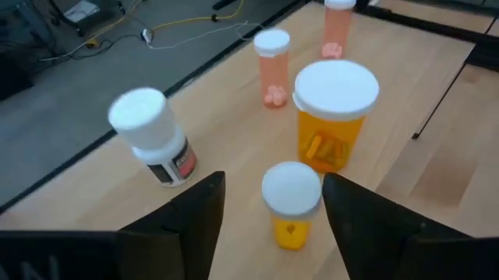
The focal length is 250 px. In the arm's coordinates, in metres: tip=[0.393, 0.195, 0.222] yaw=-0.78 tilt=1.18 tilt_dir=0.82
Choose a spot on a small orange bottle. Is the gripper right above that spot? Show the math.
Small orange bottle: at (291, 204)
Where the gripper would land: (275, 188)
Error right in the picture ≈ 0.006 m
Error up in the picture ≈ -0.008 m
Picture right, in the arm's axes = (cos(yaw), sin(yaw)) = (cos(-0.78), sin(-0.78)) = (0.711, -0.703)
Picture up, in the arm's axes = (-sin(yaw), cos(yaw)) = (0.703, 0.711)
Move = error right × picture right + error up × picture up = 0.006 × (0.711, -0.703) + (-0.008) × (0.703, 0.711) = (-0.001, -0.010) m
New position = tip + move = (0.393, 0.195) + (-0.001, -0.010) = (0.392, 0.185) m
Length of the move = √((-0.001)² + (-0.010)²) = 0.010 m
Lined up (within 0.02 m)? 0.010 < 0.02, so yes
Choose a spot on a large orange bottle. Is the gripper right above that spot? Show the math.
Large orange bottle: at (334, 113)
Where the gripper would land: (275, 188)
Error right in the picture ≈ 0.033 m
Error up in the picture ≈ 0.039 m
Picture right, in the arm's axes = (cos(yaw), sin(yaw)) = (cos(-0.78), sin(-0.78)) = (0.711, -0.703)
Picture up, in the arm's axes = (-sin(yaw), cos(yaw)) = (0.703, 0.711)
Move = error right × picture right + error up × picture up = 0.033 × (0.711, -0.703) + 0.039 × (0.703, 0.711) = (0.051, 0.005) m
New position = tip + move = (0.393, 0.195) + (0.051, 0.005) = (0.444, 0.200) m
Length of the move = √(0.051² + 0.005²) = 0.051 m
Lined up (within 0.02 m)? 0.051 ≥ 0.02, so no
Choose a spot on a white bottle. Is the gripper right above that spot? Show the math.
White bottle: at (153, 133)
Where the gripper would land: (275, 188)
Error right in the picture ≈ -0.066 m
Error up in the picture ≈ 0.043 m
Picture right, in the arm's axes = (cos(yaw), sin(yaw)) = (cos(-0.78), sin(-0.78)) = (0.711, -0.703)
Picture up, in the arm's axes = (-sin(yaw), cos(yaw)) = (0.703, 0.711)
Move = error right × picture right + error up × picture up = -0.066 × (0.711, -0.703) + 0.043 × (0.703, 0.711) = (-0.017, 0.077) m
New position = tip + move = (0.393, 0.195) + (-0.017, 0.077) = (0.376, 0.272) m
Length of the move = √((-0.017)² + 0.077²) = 0.079 m
Lined up (within 0.02 m)? 0.079 ≥ 0.02, so no
